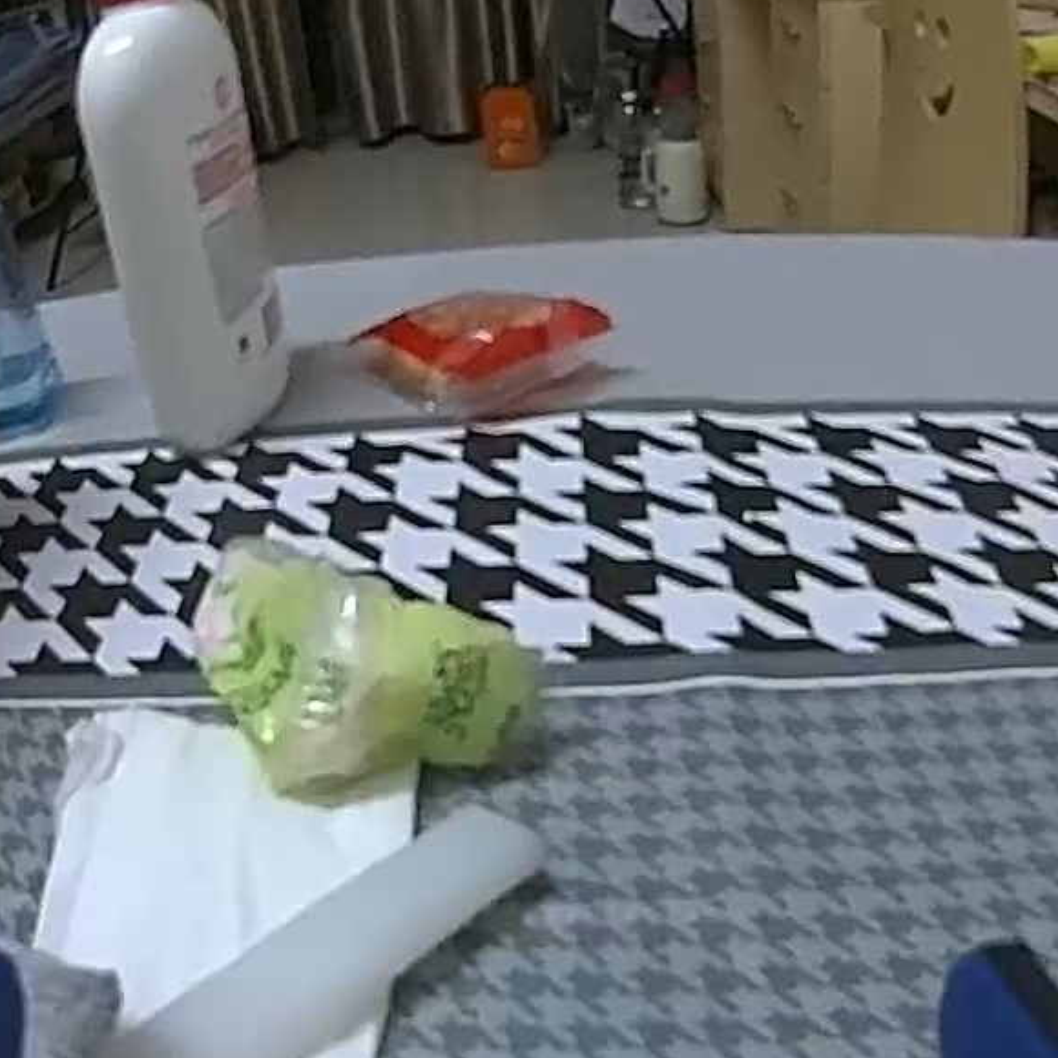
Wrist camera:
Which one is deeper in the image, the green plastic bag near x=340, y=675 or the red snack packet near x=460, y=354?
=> red snack packet
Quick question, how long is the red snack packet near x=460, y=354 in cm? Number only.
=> 6.7
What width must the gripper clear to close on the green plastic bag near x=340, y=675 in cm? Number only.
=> 4.3
